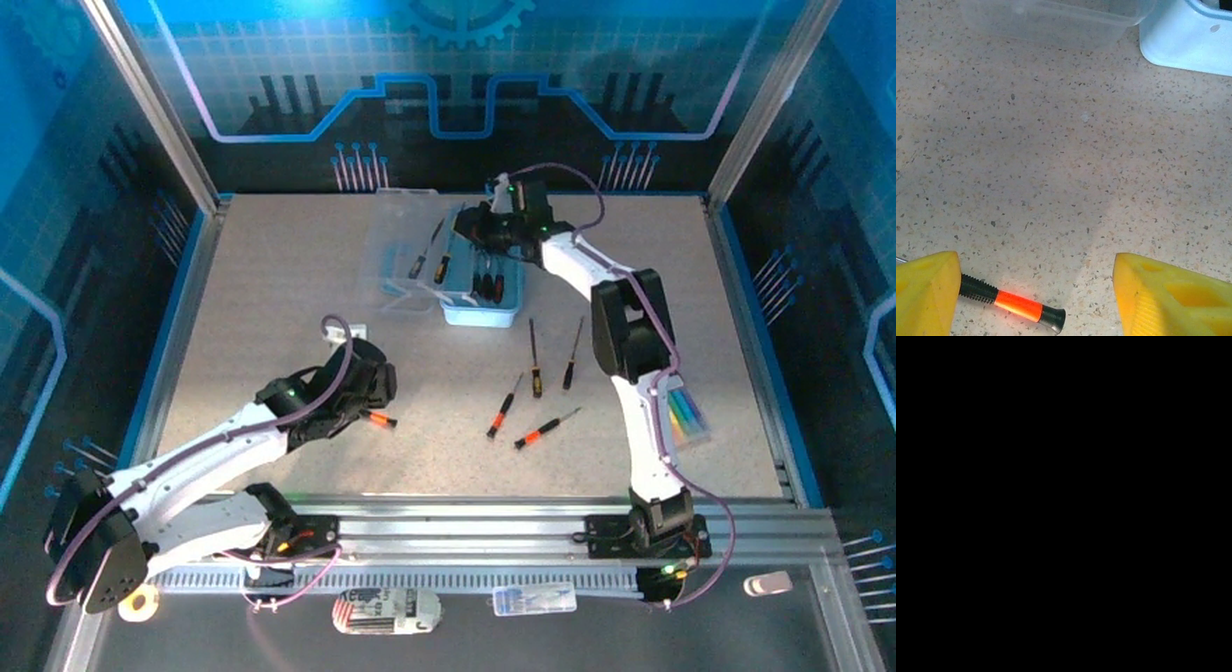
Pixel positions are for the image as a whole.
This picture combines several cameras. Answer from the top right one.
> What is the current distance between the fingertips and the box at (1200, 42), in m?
roughly 0.230 m
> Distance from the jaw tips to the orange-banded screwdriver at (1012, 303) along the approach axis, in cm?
5.2 cm or so.
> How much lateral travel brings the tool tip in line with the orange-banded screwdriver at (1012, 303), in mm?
My estimate is 15 mm to the left.
